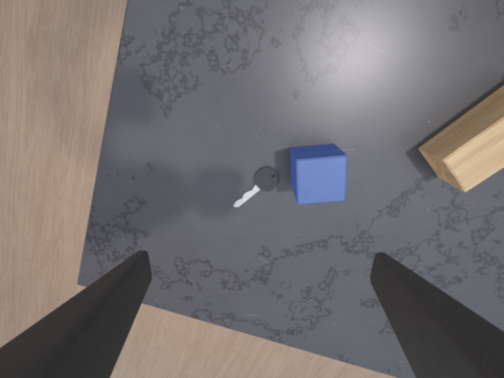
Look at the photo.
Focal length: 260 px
- Euclidean distance to the block seen at (470, 145) from fingertips: 0.205 metres
- offset from gripper axis to pixel (186, 20): Left: 0.057 metres / up: 0.112 metres
- the key offset from the gripper tips along pointing direction: 0.153 metres
- the cube seen at (318, 173) sideways correction: Right: 0.050 metres
